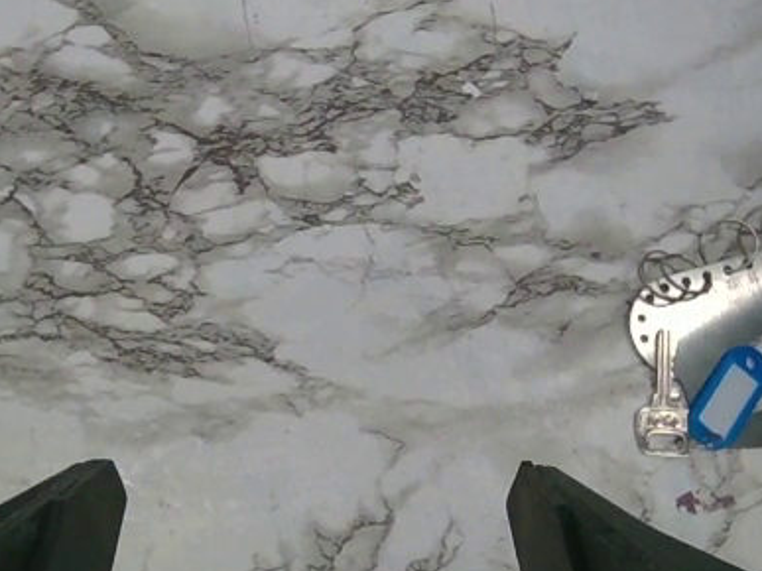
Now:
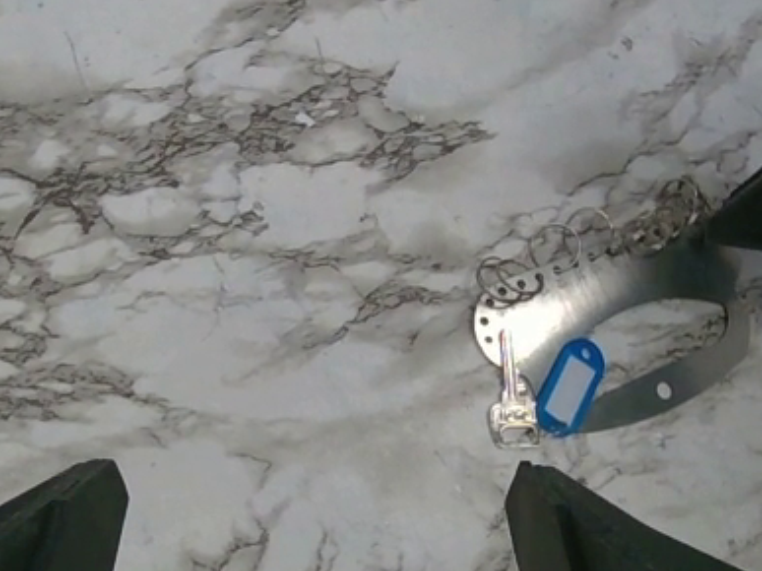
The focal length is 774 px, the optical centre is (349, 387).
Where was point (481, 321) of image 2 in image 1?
[638, 318]
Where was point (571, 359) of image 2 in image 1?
[733, 367]
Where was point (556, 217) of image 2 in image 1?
[732, 212]
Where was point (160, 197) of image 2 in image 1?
[317, 162]
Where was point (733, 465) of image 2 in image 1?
out of view
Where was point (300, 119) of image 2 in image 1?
[466, 89]
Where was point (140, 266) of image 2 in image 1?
[292, 231]
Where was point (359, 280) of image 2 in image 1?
[512, 263]
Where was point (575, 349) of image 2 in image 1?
[739, 357]
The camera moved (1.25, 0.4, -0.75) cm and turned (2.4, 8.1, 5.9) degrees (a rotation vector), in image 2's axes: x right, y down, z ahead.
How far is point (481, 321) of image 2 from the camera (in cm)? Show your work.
In image 1: (638, 318)
Lens distortion: small
Corrected for the turn = (638, 318) rotated by (-2.4, -8.1, -5.9) degrees = (512, 330)
Parallax in x = 512 - 481 = 31 px
Pixels from centre = 512 - 349 = 163 px
Depth = (focal length × move right - pixels from centre × move ahead) / parallax = (774 × 1.25 - 163 × (-0.75)) / 31 = (967.5 - (-122.25)) / 31 = 1089.75 / 31 = 35.2 cm
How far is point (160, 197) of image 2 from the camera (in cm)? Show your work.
In image 1: (317, 162)
Lens distortion: small
Corrected for the turn = (317, 162) rotated by (-2.4, -8.1, -5.9) degrees = (186, 203)
Parallax in x = 186 - 160 = 26 px
Pixels from centre = 186 - 349 = -163 px
Depth = (focal length × move right - pixels from centre × move ahead) / parallax = (774 × 1.25 - (-163) × (-0.75)) / 26 = (967.5 - 122.25) / 26 = 845.25 / 26 = 32.5 cm
